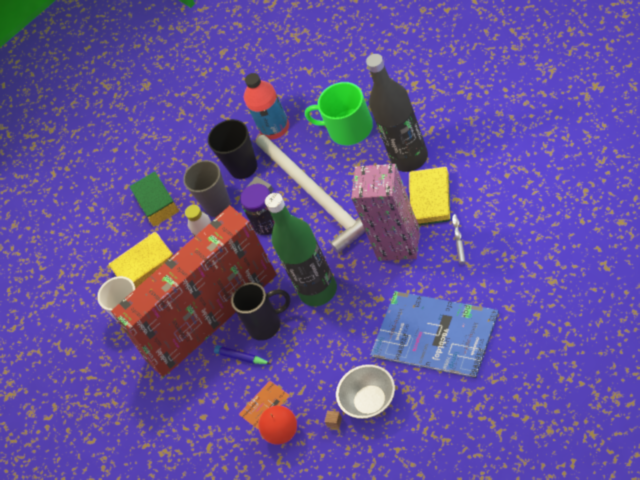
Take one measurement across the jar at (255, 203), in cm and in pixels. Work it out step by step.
Real size ≈ 10.0 cm
Edge pixels: (254, 184), (259, 233)
Apparent size = √((259 − 254)² + (233 − 184)²) = 49 px
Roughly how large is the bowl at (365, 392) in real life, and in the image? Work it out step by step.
Real size ≈ 10.1 cm
Edge pixels: (337, 392), (393, 392)
Apparent size = 393 − 337 = 56 px
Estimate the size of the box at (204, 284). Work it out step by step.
Real size ≈ 30.4 cm
Edge pixels: (135, 346), (257, 237)
Apparent size = √((257 − 135)² + (346 − 237)²) = 164 px
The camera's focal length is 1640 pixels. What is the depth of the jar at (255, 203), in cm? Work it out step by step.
Depth = focal length × real size ÷ apparent size = 1640 × 10.0 ÷ 49 = 334.7 cm
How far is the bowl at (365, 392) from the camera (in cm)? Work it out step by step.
Depth = focal length × real size ÷ apparent size = 1640 × 10.1 ÷ 56 = 295.8 cm
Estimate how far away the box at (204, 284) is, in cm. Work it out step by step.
Depth = focal length × real size ÷ apparent size = 1640 × 30.4 ÷ 164 = 304.0 cm
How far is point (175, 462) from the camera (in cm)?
299.1
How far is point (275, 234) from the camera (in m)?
2.94
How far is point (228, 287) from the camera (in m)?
3.08
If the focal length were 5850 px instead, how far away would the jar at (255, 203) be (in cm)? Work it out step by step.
Depth = focal length × real size ÷ apparent size = 5850 × 10.0 ÷ 49 = 1193.9 cm
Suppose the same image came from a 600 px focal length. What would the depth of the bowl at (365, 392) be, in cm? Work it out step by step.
Depth = focal length × real size ÷ apparent size = 600 × 10.1 ÷ 56 = 108.2 cm
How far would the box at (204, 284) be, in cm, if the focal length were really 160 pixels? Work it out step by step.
Depth = focal length × real size ÷ apparent size = 160 × 30.4 ÷ 164 = 29.7 cm
